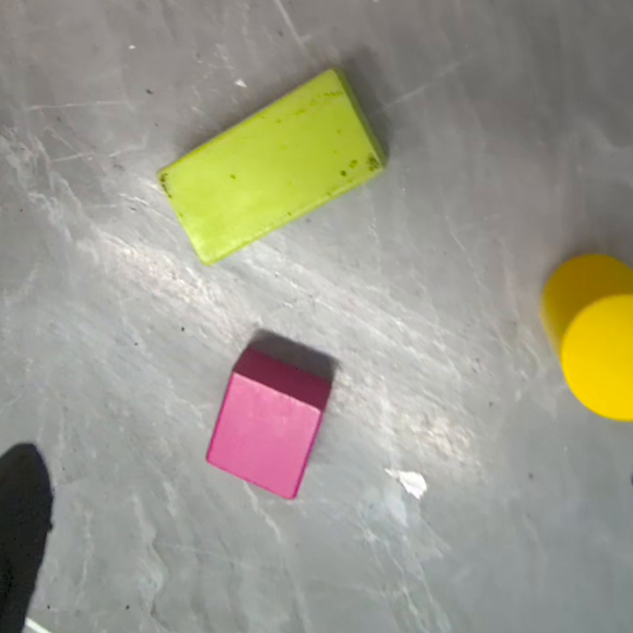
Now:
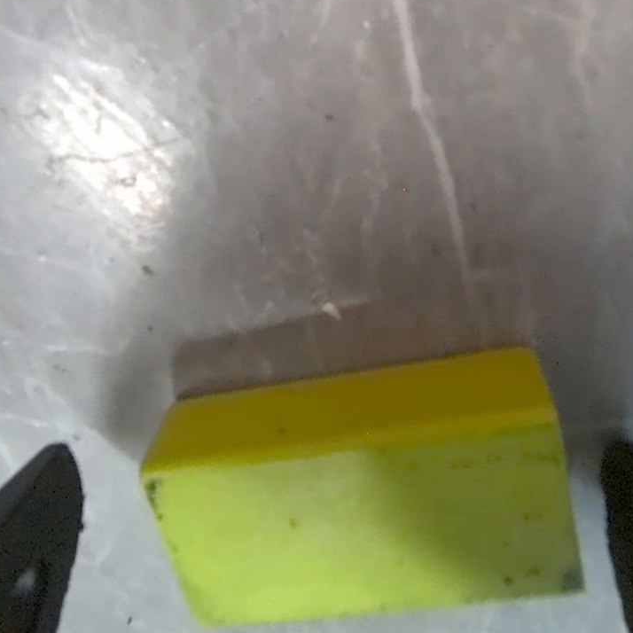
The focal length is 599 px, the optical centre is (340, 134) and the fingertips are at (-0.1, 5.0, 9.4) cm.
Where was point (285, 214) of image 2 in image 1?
[205, 38]
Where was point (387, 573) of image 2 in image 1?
[284, 191]
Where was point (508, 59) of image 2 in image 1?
out of view
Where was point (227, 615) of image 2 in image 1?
[217, 254]
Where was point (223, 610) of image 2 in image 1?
[214, 251]
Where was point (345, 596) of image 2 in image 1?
[269, 214]
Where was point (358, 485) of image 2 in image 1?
[257, 141]
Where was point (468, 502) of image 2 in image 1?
[309, 132]
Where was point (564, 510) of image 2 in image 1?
[355, 120]
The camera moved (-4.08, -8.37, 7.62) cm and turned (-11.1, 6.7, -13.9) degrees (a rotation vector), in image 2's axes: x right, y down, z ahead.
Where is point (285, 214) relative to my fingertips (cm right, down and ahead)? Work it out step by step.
In image 1: (205, 38)
Lens distortion: small
Without the rotation = (205, 38) rotated by (11.1, -6.7, 13.9) degrees = (164, -133)
Shift in y = -133 - 214 = -347 px
Pixels from centre = -133 - 134 = -267 px
Depth = (focal length × move down - pixels from centre × move ahead) / shift = (599 × (-8.37) - (-267) × 7.62) / (-347) = (-5013.63 - (-2034.54)) / (-347) = -2979.09 / (-347) = 8.6 cm
Right of the camera = (x - centre x) × depth / focal length = (285 - 340) × 8.6 / 599 = -0.8 cm
Down from the camera = (y - centre y) × depth / focal length = (214 - 134) × 8.6 / 599 = 1.1 cm
Offset = (right, down, depth) - fingertips = (-0.8, 1.1, 8.6) - (-0.1, 5.0, 9.4) = (-0.7, -3.9, -0.8) cm
Would the fingertips close on that exact spot? no
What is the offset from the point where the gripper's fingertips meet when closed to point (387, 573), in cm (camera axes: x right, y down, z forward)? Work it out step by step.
In image 1: (284, 191)
Lens distortion: small
Without the rotation = (284, 191) rotated by (11.1, -6.7, 13.9) degrees = (214, 51)
Shift in y = 51 - 573 = -522 px
Pixels from centre = 51 - 134 = -83 px
Depth = (focal length × move down - pixels from centre × move ahead) / shift = (599 × (-8.37) - (-83) × 7.62) / (-522) = (-5013.63 - (-632.46)) / (-522) = -4381.17 / (-522) = 8.4 cm
Right of the camera ≈ 0.7 cm
Down from the camera ≈ 5.8 cm
Offset = (right, down, depth) - fingertips = (0.7, 5.8, 8.4) - (-0.1, 5.0, 9.4) = (0.8, 0.8, -1.0) cm
Would the fingertips close on that exact spot? yes
